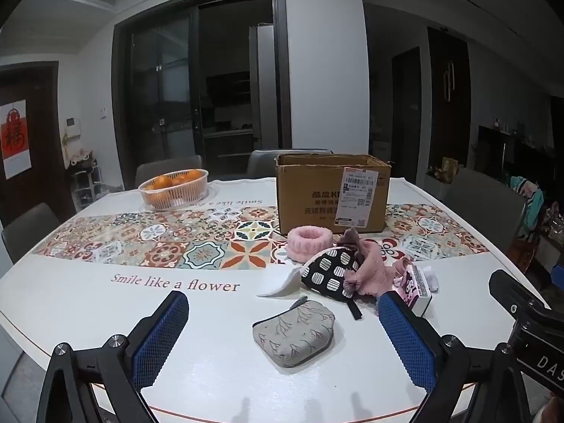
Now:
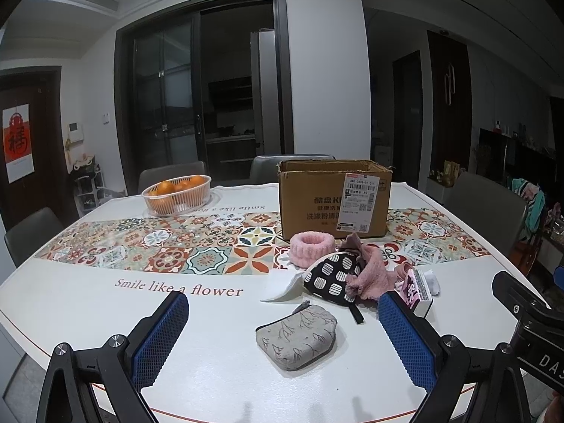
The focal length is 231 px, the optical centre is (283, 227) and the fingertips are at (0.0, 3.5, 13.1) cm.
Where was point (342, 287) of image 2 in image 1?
[340, 283]
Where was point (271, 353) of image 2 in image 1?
[268, 349]
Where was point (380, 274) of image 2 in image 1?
[378, 269]
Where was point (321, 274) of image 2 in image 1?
[319, 269]
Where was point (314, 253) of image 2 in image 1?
[311, 247]
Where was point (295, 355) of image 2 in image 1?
[292, 351]
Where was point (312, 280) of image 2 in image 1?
[309, 275]
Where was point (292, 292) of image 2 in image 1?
[290, 287]
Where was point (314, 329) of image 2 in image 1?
[312, 324]
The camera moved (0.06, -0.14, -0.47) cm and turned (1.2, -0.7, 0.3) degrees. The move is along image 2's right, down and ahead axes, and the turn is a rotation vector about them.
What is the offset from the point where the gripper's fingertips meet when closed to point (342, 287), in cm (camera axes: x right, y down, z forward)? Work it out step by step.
Same point in image 1: (340, 283)
Lens distortion: small
With the camera's turn undone = (340, 283) rotated by (-1.2, 0.7, -0.3) degrees = (344, 288)
Disparity in x = 344 - 342 = 2 px, too small to triangulate
Estimated depth: about 31.9 cm
Right of the camera: about 8.6 cm
Down from the camera: about 8.8 cm
From the fingertips = (right, down, depth) - fingertips = (8.6, 8.8, 31.9) - (0.0, 3.5, 13.1) = (8.6, 5.3, 18.8) cm
Between the fingers? no
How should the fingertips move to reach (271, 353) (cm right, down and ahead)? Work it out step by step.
Same point in image 1: (268, 349)
Lens distortion: too large to triangulate
Estimated depth: about 23.6 cm
Right of the camera: about -1.4 cm
Down from the camera: about 14.4 cm
From the fingertips = (right, down, depth) - fingertips = (-1.4, 14.4, 23.6) - (0.0, 3.5, 13.1) = (-1.4, 10.9, 10.5) cm
Between the fingers? no
